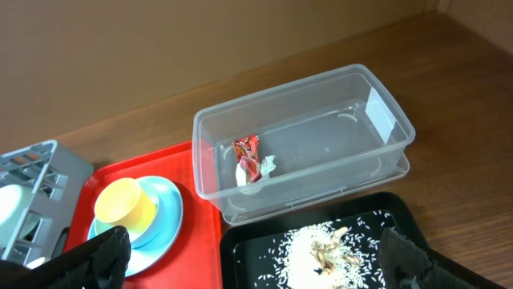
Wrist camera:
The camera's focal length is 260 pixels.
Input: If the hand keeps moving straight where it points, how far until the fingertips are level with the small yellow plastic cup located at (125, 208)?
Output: 9.7 in
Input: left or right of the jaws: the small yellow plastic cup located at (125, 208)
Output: Left
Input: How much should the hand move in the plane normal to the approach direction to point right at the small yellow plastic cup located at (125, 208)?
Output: Left: 7.8 in, down: 7.2 in
